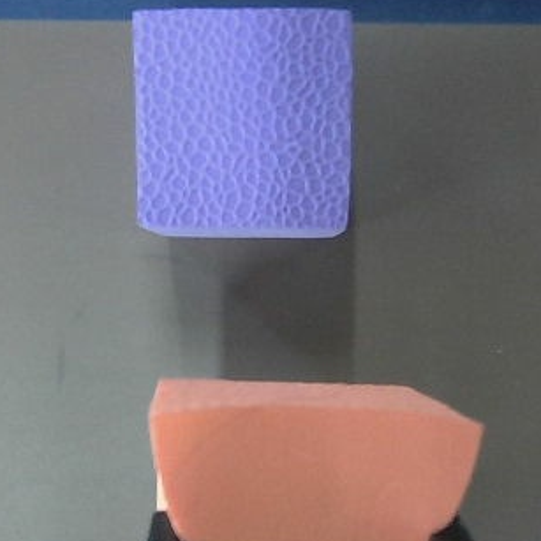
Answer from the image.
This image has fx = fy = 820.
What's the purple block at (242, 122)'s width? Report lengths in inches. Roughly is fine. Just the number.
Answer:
2
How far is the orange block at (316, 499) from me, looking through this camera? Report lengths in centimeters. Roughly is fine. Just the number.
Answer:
14
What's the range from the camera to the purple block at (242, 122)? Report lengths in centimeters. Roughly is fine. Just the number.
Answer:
22
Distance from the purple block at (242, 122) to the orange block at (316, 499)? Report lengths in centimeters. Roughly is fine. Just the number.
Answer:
12
